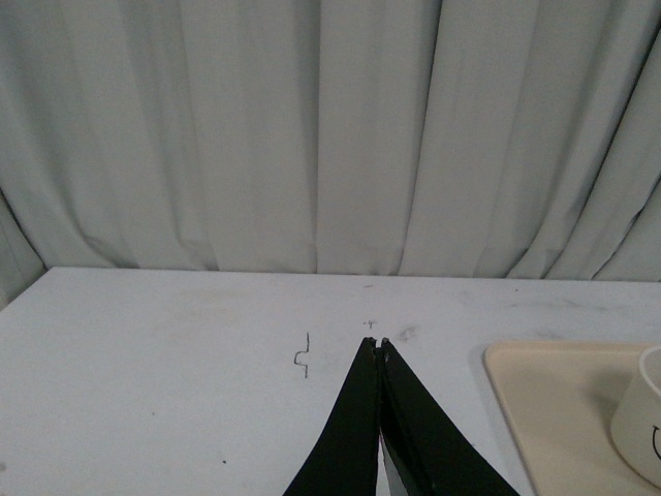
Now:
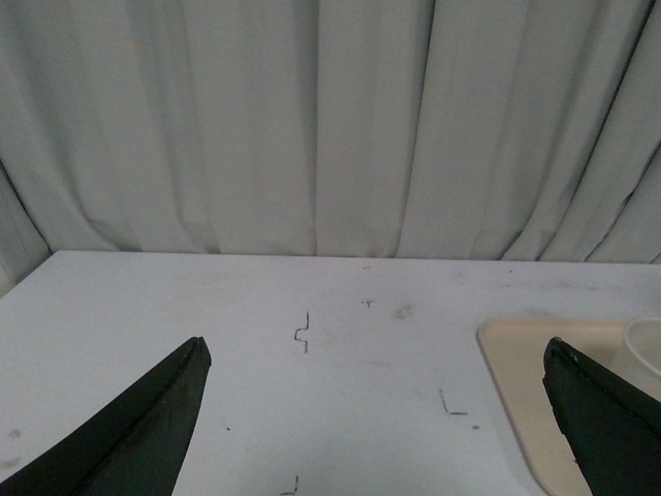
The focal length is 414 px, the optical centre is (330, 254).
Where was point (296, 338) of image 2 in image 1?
[296, 362]
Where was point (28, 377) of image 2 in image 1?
[16, 404]
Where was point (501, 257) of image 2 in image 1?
[506, 275]
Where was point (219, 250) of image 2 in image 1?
[218, 267]
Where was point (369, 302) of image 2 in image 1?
[371, 323]
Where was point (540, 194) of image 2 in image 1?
[547, 212]
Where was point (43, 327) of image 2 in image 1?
[35, 349]
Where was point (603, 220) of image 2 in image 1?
[612, 238]
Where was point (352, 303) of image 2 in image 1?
[354, 323]
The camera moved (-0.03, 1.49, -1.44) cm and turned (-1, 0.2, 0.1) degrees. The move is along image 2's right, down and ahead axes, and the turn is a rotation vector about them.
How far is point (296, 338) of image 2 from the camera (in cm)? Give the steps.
In image 1: (296, 362)
Lens distortion: small
Corrected for the turn = (296, 362) rotated by (1, -0.2, -0.1) degrees = (295, 354)
Shift in y = 354 - 338 = 16 px
Pixels from centre = 354 - 254 = 100 px
Depth = (focal length · move down - pixels from centre · move ahead) / shift = (414 · 1.49 - 100 · (-1.44)) / 16 = (616.86 - (-144)) / 16 = 760.86 / 16 = 47.6 cm
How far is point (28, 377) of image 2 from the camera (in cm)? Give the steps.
In image 1: (16, 404)
Lens distortion: small
Corrected for the turn = (16, 404) rotated by (1, -0.2, -0.1) degrees = (16, 397)
Shift in y = 397 - 377 = 20 px
Pixels from centre = 397 - 254 = 143 px
Depth = (focal length · move down - pixels from centre · move ahead) / shift = (414 · 1.49 - 143 · (-1.44)) / 20 = (616.86 - (-205.92)) / 20 = 822.78 / 20 = 41.1 cm
